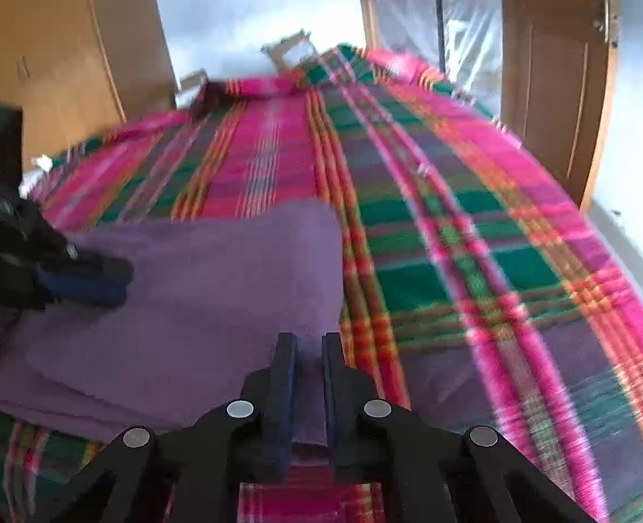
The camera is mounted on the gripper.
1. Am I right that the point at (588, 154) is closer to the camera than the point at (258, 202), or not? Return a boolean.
False
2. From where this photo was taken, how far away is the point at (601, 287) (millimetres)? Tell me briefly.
Roughly 161 millimetres from the viewpoint.
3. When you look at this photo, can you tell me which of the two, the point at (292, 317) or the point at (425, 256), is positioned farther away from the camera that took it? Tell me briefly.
I'd go with the point at (425, 256).
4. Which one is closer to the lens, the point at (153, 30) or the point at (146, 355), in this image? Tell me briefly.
The point at (146, 355) is closer.
